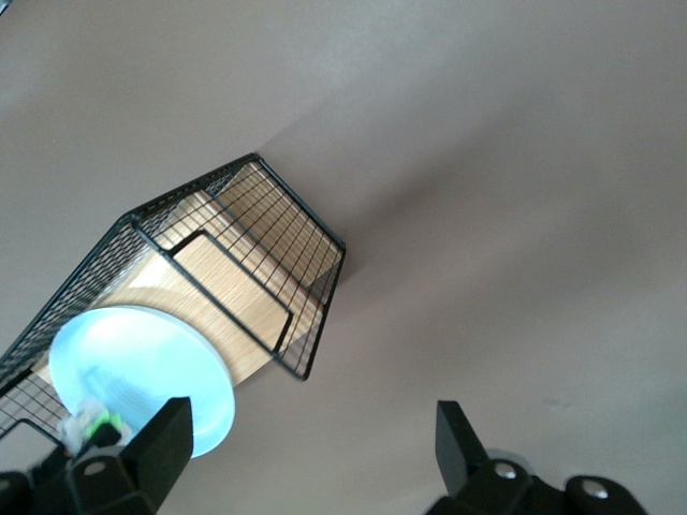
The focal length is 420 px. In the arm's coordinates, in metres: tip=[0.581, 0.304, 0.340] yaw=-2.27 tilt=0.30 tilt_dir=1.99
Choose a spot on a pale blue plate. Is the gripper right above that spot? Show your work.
Pale blue plate: pixel (127, 356)
Spot straight below the gripper: (373, 199)
Gap right in the picture ≈ -0.227 m
Gap up in the picture ≈ -0.120 m
Picture right, in the arm's axes = (cos(yaw), sin(yaw)) = (cos(-2.27), sin(-2.27)) = (-0.644, -0.765)
Picture up, in the arm's axes = (-sin(yaw), cos(yaw)) = (0.765, -0.644)
Move = gap right · picture right + gap up · picture up = -0.227 · (-0.644, -0.765) + (-0.120) · (0.765, -0.644) = (0.054, 0.251) m
New position = tip + move = (0.581, 0.304) + (0.054, 0.251) = (0.635, 0.555) m
Distance to move = √(0.054² + 0.251²) = 0.257 m
Lined up (within 0.02 m)? 0.257 ≥ 0.02, so no
